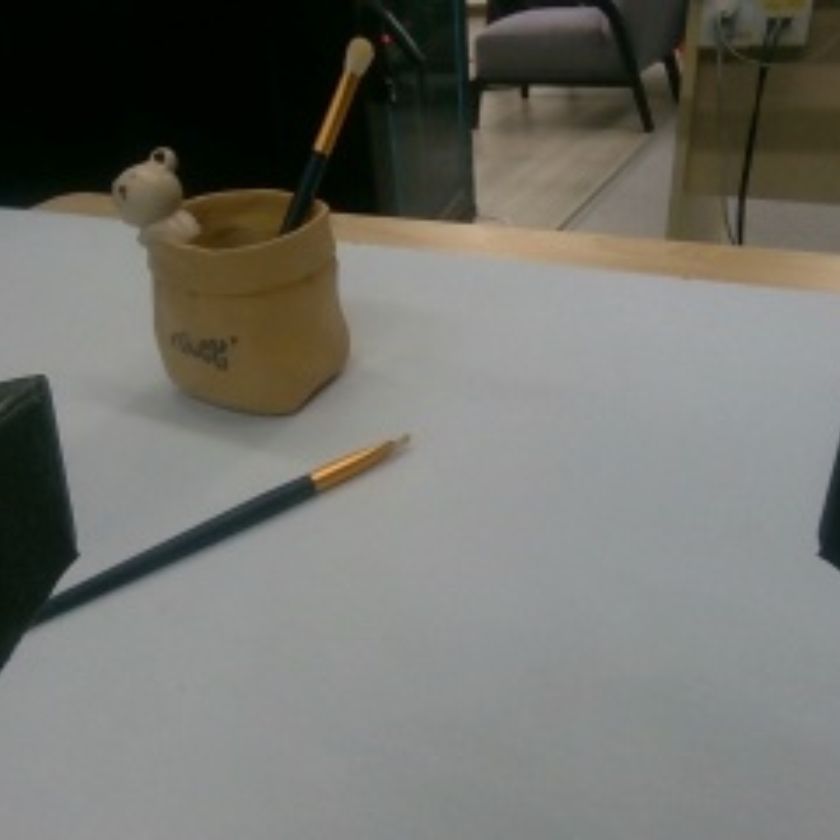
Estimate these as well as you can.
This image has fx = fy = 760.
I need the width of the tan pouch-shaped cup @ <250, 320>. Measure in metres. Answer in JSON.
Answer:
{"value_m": 0.076}
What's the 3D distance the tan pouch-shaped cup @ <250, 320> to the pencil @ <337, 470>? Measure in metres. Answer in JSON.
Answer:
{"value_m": 0.071}
